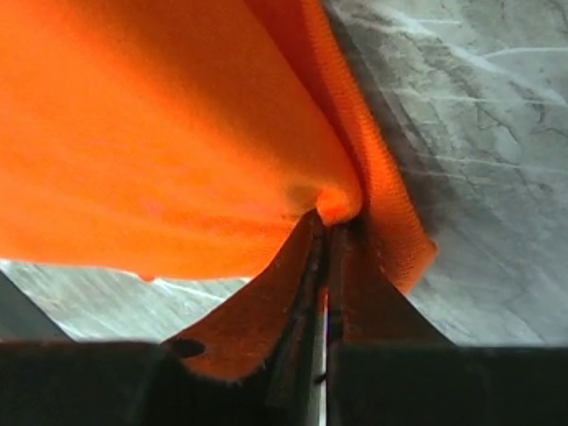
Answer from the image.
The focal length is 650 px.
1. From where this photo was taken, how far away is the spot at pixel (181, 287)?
It's about 24 cm away.
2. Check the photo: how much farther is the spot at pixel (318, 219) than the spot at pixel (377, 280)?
Roughly 3 cm farther from the camera.
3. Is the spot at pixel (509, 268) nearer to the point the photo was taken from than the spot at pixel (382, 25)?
no
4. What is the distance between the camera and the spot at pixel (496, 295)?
Somewhere near 14 cm.
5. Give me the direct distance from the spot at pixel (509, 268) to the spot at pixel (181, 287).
It's about 14 cm.
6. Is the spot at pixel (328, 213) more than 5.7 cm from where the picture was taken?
yes
